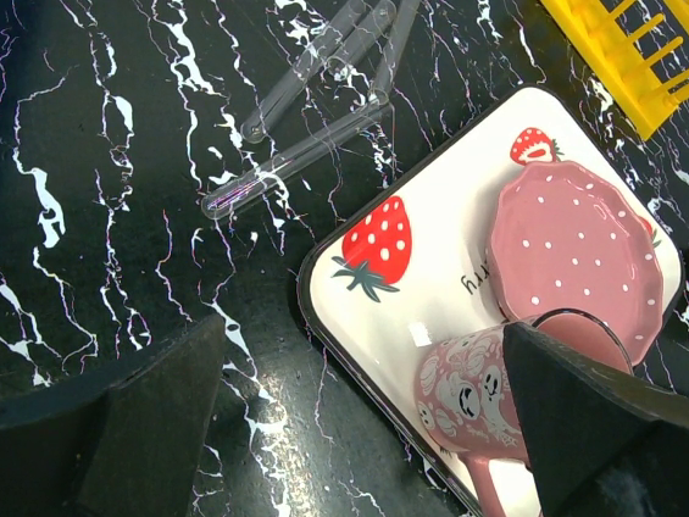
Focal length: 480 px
What's the fingertip-to-target distance if the target is the strawberry-print tray located at column 396, row 284? [inches]
The gap is 8.6 in.
